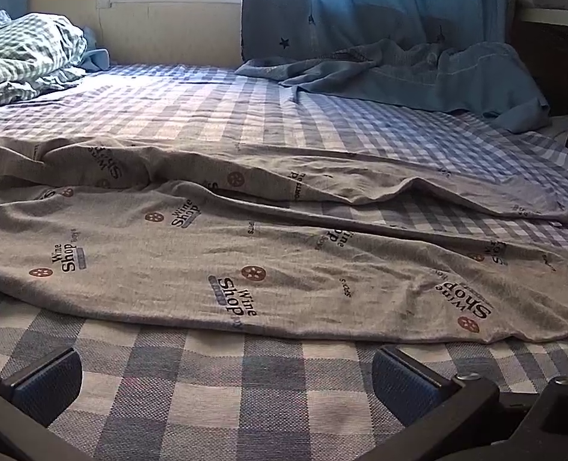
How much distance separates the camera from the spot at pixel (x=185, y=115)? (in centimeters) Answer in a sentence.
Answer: The distance between the lens and the spot at pixel (x=185, y=115) is 75.6 centimeters.
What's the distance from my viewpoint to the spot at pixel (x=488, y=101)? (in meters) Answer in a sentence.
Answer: The spot at pixel (x=488, y=101) is at a depth of 1.162 meters.
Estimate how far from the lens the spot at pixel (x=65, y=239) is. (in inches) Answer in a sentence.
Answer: The spot at pixel (x=65, y=239) sits 12.7 inches from the camera.
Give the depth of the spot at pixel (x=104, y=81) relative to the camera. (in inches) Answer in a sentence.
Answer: The spot at pixel (x=104, y=81) has a depth from the camera of 42.6 inches.
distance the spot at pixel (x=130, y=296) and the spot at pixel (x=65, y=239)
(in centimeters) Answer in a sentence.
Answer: The real-world distance between the spot at pixel (x=130, y=296) and the spot at pixel (x=65, y=239) is approximately 10.2 centimeters.
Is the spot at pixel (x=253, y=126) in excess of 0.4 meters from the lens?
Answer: Yes.
